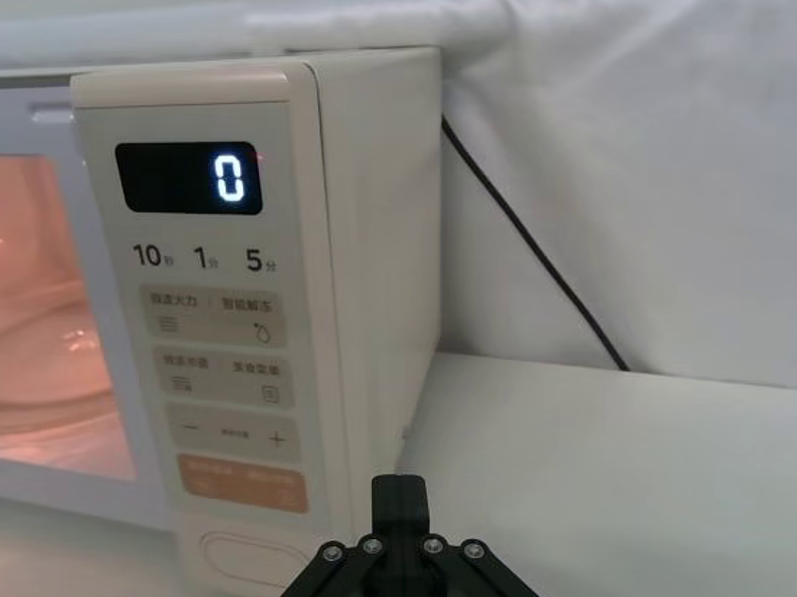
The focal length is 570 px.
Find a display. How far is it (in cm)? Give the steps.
Position in the image: (188, 178)
Endpoints: (188, 142), (188, 213)
Apparent size = 213 - 142 = 71 px
Physical size ≈ 2.4 cm
Distance from the camera = focal length · physical size / apparent size = 570 · 2.4 / 71 = 19.3 cm
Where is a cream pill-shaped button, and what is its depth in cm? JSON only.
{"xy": [256, 558], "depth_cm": 26.1}
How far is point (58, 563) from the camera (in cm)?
31.8
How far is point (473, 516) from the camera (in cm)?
33.9
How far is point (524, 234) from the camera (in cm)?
46.2
